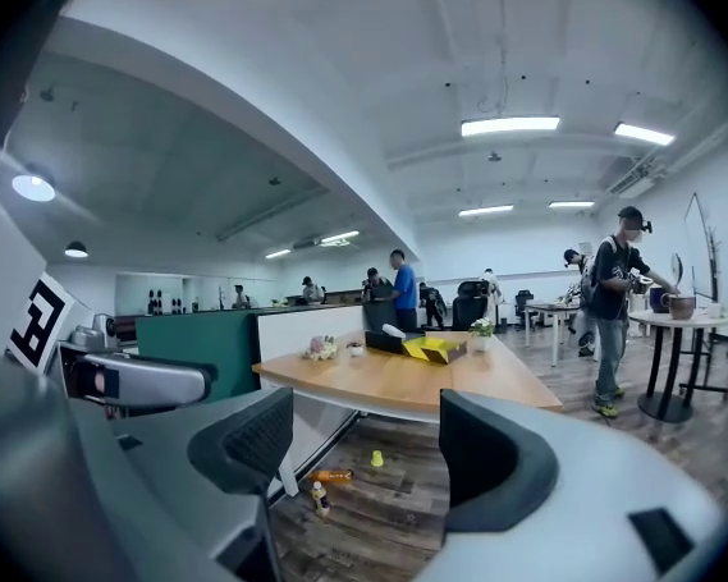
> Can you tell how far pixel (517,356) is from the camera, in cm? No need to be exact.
245 cm
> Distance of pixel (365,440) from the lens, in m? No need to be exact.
1.18 m
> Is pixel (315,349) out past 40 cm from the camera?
yes
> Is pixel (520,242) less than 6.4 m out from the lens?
yes
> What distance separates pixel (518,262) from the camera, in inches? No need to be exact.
170 in
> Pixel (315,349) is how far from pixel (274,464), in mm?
799 mm
